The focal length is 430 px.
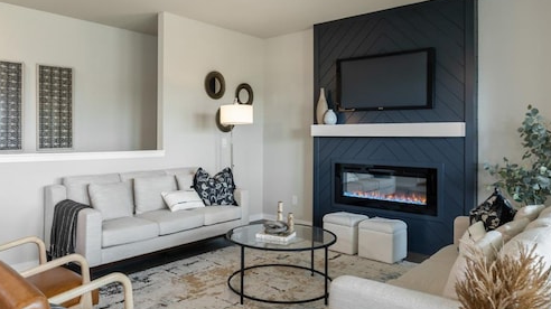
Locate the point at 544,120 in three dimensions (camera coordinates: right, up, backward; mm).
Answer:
(2555, 321, -4232)

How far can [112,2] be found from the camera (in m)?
4.64

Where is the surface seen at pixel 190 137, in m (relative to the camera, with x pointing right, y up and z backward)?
(-1.09, 0.22, -5.42)

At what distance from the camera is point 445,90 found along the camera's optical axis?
184 inches

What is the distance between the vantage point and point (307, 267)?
4.04m

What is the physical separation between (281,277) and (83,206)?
188 cm

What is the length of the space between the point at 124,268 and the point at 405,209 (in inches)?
122

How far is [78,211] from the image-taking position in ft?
11.9

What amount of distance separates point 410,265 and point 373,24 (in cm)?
278

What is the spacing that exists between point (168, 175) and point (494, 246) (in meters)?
3.74

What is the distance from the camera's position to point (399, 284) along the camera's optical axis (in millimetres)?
2468

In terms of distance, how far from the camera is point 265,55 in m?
6.44

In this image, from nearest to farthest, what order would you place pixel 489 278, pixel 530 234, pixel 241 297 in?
pixel 489 278
pixel 530 234
pixel 241 297

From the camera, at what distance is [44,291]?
2316 millimetres

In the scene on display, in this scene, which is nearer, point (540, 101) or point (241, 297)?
point (241, 297)

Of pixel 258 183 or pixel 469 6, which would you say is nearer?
pixel 469 6

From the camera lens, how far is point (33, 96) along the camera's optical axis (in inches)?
190

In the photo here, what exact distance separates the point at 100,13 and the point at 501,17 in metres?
4.40

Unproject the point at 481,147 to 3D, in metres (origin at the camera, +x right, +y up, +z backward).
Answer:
(2.13, 0.07, -4.57)

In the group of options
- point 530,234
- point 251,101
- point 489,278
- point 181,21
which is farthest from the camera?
point 251,101

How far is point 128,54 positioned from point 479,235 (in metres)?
4.93

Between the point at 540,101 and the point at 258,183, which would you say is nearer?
the point at 540,101

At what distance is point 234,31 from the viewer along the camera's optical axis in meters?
5.95
